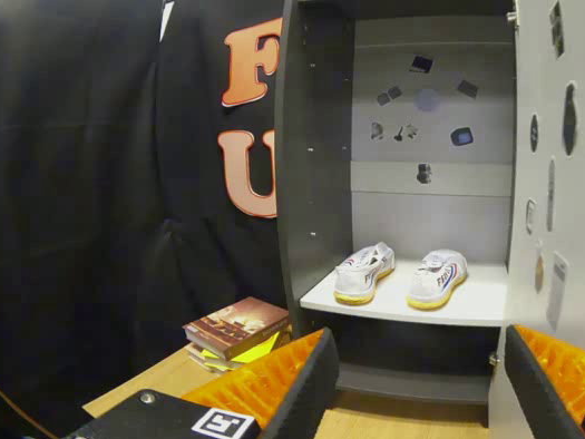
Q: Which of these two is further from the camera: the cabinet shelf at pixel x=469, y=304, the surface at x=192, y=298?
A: surface at x=192, y=298
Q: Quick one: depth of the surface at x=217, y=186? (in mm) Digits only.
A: 1180
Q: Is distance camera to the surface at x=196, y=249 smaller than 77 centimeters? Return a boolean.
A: false
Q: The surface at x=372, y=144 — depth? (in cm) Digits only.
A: 73.6
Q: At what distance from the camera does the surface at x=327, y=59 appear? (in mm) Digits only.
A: 617
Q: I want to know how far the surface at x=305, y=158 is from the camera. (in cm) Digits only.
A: 60.4
